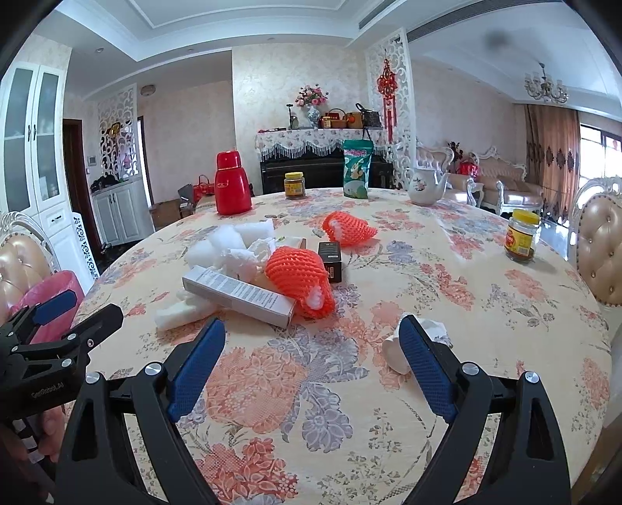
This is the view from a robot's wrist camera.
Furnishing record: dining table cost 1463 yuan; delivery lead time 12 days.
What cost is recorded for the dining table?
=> The recorded cost of the dining table is 1463 yuan.
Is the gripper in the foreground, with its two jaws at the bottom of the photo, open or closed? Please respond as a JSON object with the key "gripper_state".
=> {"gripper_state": "open"}
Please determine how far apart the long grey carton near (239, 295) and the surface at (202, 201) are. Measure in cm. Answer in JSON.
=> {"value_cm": 307.3}
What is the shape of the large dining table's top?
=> Round
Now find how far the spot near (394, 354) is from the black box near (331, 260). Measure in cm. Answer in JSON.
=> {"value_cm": 19.6}
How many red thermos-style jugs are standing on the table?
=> There is one red thermos-style jug on the table.
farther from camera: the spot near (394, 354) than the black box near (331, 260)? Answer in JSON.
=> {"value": false}
